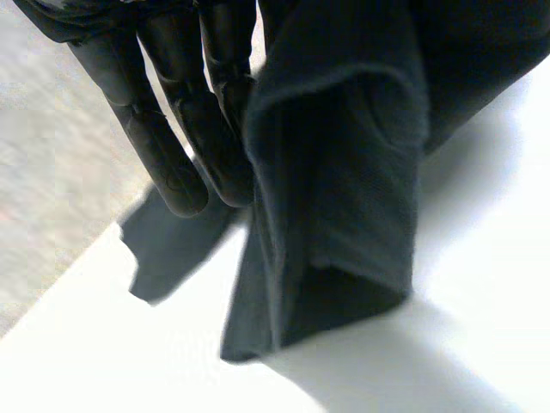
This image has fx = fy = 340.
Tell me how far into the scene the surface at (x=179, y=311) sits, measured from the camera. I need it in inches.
around 16.1 inches
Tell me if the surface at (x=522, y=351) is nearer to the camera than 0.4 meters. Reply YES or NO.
YES
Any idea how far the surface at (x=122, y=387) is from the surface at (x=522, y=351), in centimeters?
around 38.4 centimeters
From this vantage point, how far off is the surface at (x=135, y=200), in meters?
around 0.695 meters
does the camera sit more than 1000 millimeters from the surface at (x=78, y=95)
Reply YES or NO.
NO
